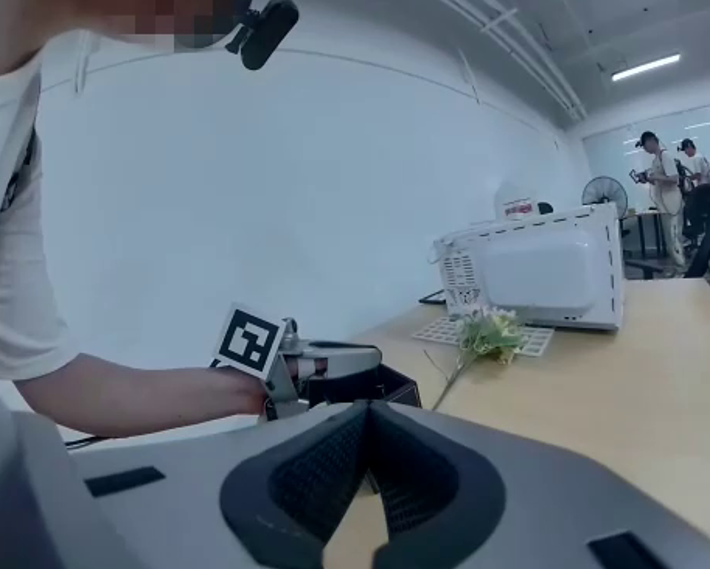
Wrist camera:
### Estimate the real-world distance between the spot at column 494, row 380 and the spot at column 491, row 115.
They're about 2.40 meters apart.

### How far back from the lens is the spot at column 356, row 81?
Approximately 1.03 meters.

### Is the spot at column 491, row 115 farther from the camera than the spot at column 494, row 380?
yes

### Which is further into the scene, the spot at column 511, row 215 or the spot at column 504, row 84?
Looks like the spot at column 504, row 84.

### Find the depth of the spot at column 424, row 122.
The depth is 1.25 meters.

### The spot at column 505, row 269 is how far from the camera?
About 0.47 meters from the camera.

